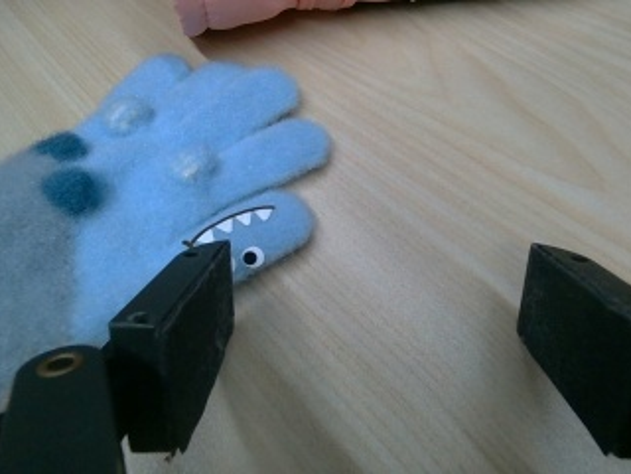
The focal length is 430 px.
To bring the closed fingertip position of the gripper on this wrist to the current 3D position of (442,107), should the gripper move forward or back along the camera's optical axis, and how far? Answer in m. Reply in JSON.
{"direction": "forward", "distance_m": 0.029}

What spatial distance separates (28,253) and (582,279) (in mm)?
118

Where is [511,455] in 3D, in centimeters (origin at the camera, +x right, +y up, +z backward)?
(4.2, -4.7, -9.0)

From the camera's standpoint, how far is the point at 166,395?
0.204ft

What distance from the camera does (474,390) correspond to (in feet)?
0.317

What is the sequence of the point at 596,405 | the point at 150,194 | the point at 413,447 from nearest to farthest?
the point at 596,405, the point at 413,447, the point at 150,194

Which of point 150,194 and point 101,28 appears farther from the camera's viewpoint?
point 101,28

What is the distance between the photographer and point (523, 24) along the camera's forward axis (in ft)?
0.532

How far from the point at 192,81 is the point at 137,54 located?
0.115 feet

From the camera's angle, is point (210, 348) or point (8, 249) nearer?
point (210, 348)

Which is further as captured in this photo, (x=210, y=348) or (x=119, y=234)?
(x=119, y=234)

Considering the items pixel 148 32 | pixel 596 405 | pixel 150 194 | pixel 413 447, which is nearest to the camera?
pixel 596 405

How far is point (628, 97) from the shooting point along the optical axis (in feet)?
0.463

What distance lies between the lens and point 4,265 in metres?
0.102

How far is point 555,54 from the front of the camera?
15.3 centimetres

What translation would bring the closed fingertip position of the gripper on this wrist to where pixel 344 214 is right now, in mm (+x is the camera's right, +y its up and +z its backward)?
(-6, 13, -10)

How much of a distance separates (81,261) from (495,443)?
104 millimetres

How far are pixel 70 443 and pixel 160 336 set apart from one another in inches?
0.65

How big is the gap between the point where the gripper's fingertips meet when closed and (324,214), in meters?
0.020

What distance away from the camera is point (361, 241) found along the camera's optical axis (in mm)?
117

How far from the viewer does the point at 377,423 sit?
0.309ft

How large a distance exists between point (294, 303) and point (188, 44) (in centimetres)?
11.1

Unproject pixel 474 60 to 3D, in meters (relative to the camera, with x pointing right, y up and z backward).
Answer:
(0.058, 0.064, -0.152)

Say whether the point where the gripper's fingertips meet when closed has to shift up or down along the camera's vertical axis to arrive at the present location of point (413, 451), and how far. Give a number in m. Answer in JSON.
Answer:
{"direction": "down", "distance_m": 0.040}

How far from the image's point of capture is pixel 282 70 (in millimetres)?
153

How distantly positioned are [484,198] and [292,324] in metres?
0.066

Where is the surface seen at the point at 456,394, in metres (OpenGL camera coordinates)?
(0.032, -0.036, -0.096)
